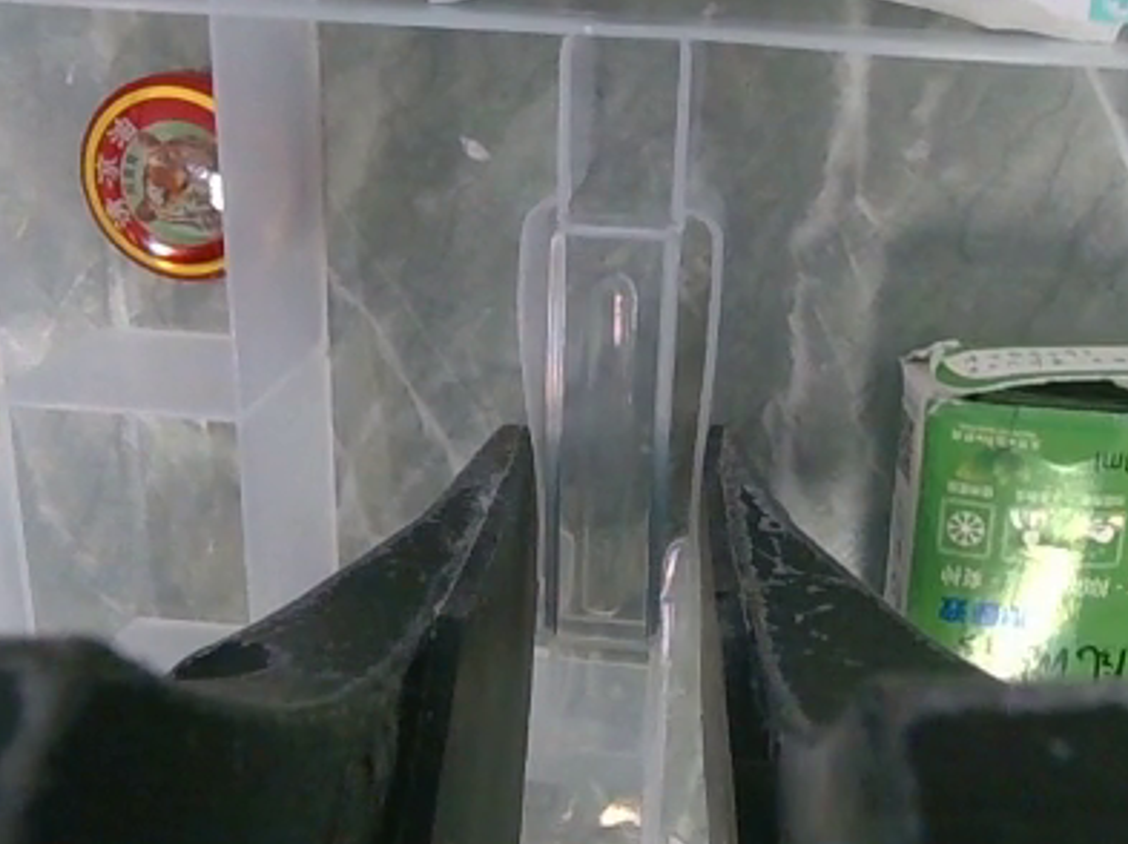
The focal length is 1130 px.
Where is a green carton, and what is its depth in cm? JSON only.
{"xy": [1057, 500], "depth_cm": 12.9}
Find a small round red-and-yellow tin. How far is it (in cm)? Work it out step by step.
Location: (153, 176)
Opposite edges: (142, 77), (160, 275)
Size in pixels = √((160 − 142)² + (275 − 77)²) = 199 px
Real size ≈ 2.5 cm
Distance from the camera = focal length × real size ÷ size in pixels = 1130 × 2.5 ÷ 199 = 14.2 cm
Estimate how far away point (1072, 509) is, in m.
0.13
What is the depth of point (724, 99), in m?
0.14
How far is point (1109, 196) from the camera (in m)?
0.14
